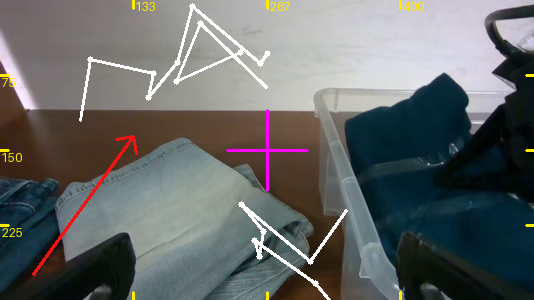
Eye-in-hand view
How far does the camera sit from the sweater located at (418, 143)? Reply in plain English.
Measured from the camera, the sweater located at (418, 143) is 25.1 cm away.

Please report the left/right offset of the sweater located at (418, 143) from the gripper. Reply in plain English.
The lateral offset of the sweater located at (418, 143) from the gripper fingertips is 14.0 cm to the right.

